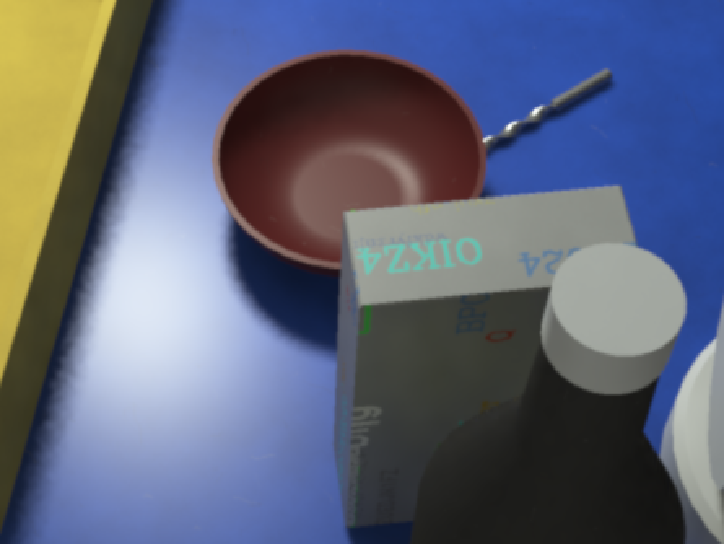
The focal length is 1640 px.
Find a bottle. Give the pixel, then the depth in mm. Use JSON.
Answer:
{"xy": [552, 507], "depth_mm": 419}

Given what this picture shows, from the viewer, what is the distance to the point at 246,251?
737 millimetres

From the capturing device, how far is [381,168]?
76.0 cm

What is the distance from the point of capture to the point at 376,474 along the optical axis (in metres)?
0.626

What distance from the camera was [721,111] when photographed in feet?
2.593

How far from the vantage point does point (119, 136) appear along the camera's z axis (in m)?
0.771

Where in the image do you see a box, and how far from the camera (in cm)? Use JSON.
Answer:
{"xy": [444, 326], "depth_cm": 54.1}

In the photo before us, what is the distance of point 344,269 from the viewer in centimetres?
56.2

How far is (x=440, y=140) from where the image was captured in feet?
2.476

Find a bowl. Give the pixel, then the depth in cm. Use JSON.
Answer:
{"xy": [340, 150], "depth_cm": 76.5}
